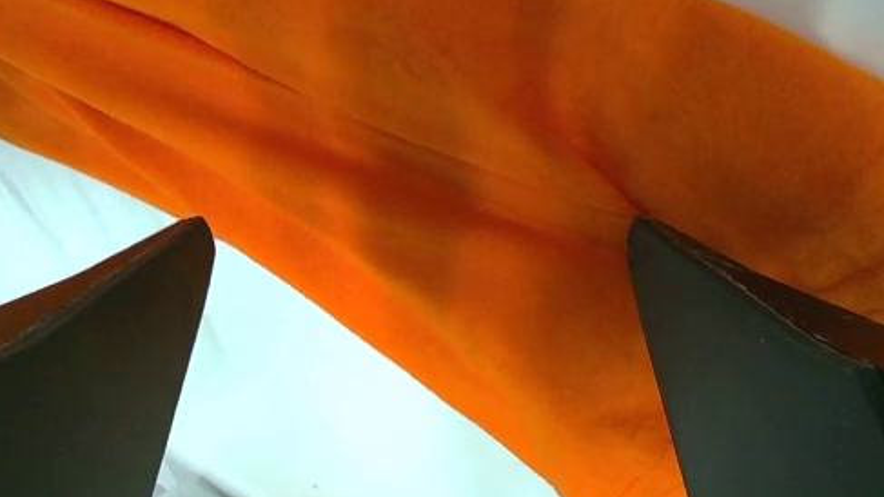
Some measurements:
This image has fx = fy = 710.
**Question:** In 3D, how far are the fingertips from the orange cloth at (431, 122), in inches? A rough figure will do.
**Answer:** 1

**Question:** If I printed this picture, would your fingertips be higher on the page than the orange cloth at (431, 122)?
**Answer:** no

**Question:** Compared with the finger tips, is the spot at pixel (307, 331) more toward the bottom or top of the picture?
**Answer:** bottom

